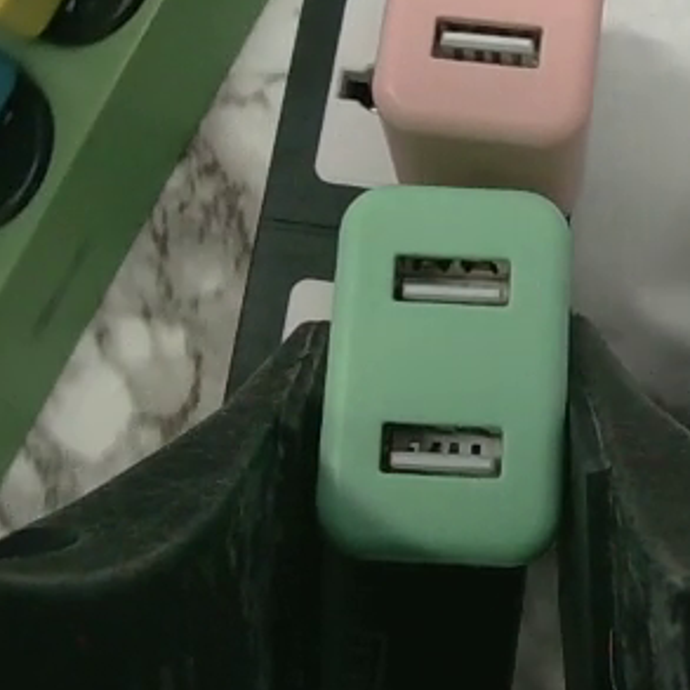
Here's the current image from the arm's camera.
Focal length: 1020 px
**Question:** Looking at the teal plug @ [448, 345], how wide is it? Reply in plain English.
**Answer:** About 25 mm.

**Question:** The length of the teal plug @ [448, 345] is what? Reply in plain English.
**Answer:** I'd say 40 mm.

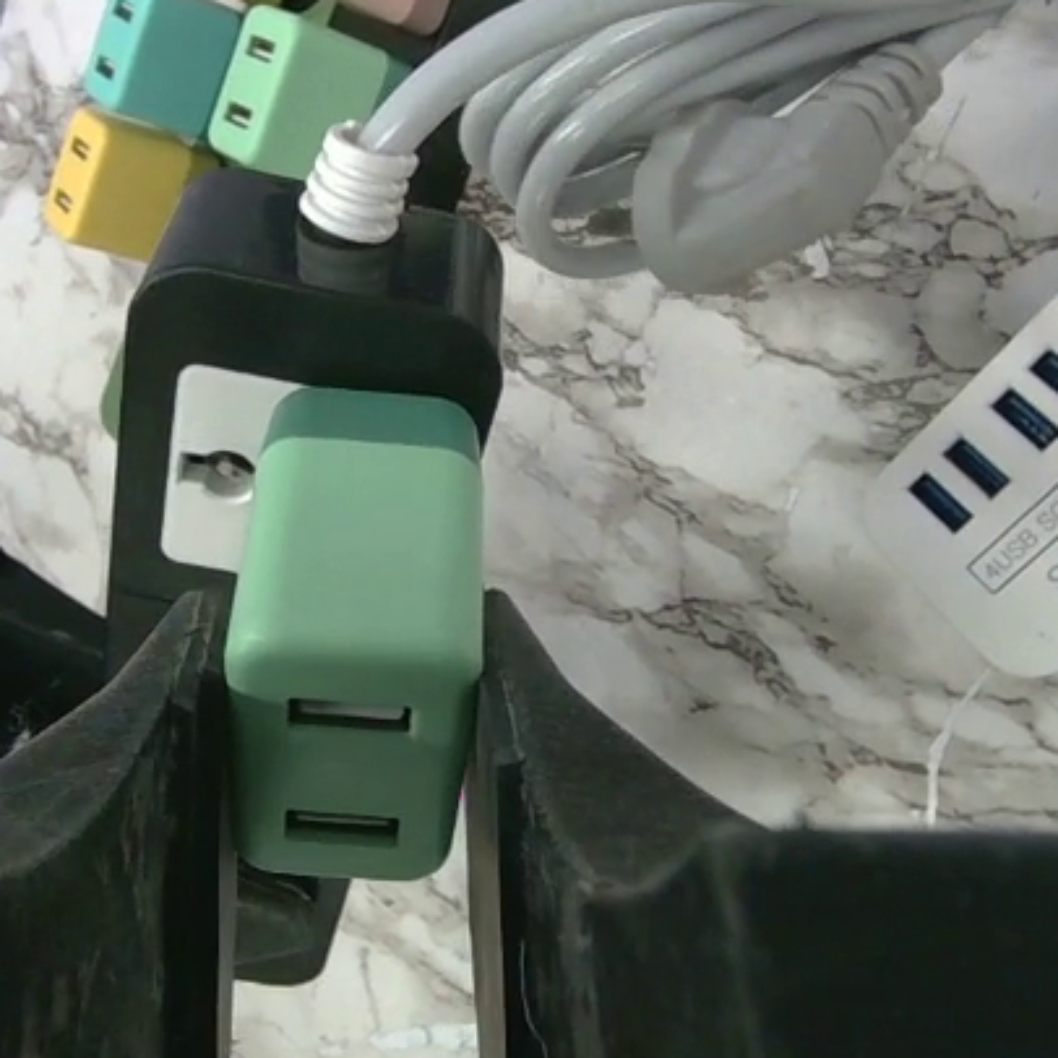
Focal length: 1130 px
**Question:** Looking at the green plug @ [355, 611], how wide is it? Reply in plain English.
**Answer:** About 25 mm.

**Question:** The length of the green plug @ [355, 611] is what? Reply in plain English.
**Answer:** I'd say 55 mm.

